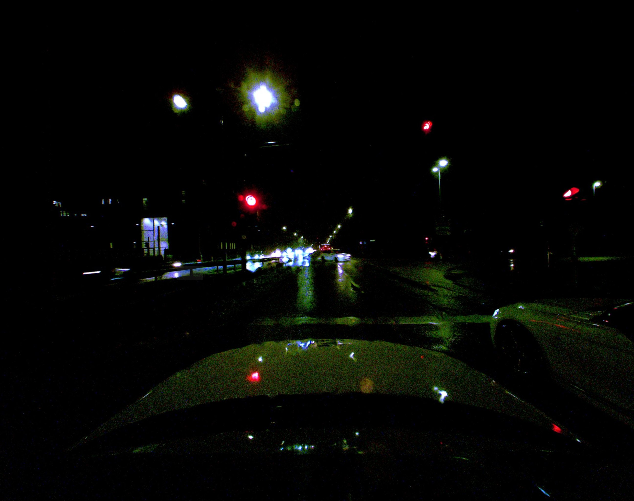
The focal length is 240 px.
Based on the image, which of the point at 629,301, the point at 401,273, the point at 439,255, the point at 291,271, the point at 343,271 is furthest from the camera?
the point at 439,255

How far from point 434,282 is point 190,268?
41.8 feet

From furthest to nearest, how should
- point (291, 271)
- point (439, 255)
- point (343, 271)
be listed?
point (439, 255) > point (343, 271) > point (291, 271)

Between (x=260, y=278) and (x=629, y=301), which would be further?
(x=260, y=278)

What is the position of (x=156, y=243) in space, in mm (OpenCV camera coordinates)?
(-19678, -680, 28310)

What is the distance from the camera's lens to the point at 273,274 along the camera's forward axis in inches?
489

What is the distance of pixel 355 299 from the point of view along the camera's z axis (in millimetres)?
7338

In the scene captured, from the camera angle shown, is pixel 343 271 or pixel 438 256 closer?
pixel 343 271

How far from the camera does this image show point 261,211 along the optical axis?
29.3 ft

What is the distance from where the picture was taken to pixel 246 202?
8.88 metres

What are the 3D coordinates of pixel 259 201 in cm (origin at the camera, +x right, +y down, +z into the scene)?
(-232, -174, 889)

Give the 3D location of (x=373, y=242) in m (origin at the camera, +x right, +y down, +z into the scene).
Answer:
(10.08, -1.30, 45.95)

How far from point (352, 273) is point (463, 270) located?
681cm

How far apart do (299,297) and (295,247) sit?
3488cm

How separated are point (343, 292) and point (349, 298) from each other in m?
1.01

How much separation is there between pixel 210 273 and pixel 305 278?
20.2 ft

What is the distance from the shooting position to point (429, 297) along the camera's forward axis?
24.1 ft

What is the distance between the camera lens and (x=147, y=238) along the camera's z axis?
27230 millimetres

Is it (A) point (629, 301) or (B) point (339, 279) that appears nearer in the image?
(A) point (629, 301)

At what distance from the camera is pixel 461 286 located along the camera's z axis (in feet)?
29.9

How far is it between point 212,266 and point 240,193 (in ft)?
25.8

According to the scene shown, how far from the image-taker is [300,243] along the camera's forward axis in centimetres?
4236

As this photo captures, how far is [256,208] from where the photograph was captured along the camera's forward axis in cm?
886
